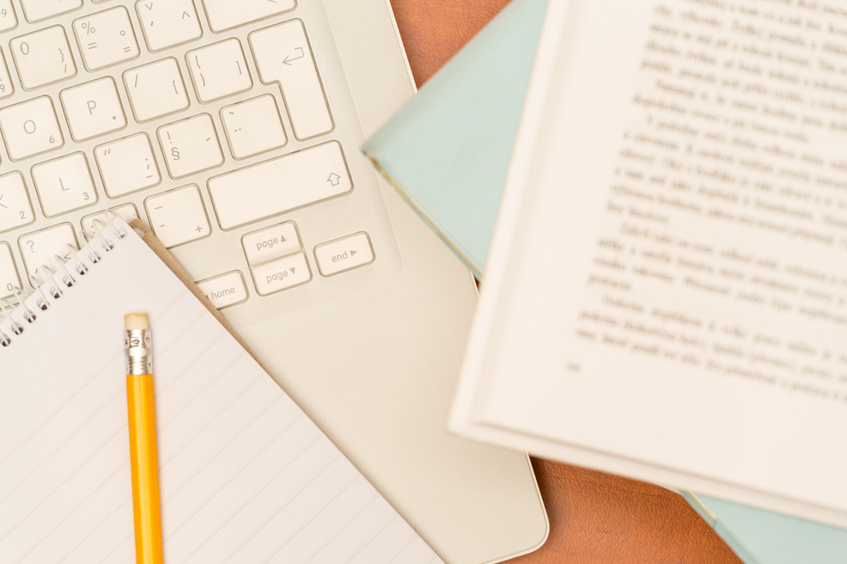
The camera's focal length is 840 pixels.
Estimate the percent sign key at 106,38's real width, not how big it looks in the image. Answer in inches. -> Around 0.6 inches
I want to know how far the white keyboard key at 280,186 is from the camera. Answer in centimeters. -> Around 23.8 centimeters
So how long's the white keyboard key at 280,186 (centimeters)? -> Around 3.9 centimeters
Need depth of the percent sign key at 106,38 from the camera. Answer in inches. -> Around 9.4 inches
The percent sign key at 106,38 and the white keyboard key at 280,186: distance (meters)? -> Around 0.065 meters
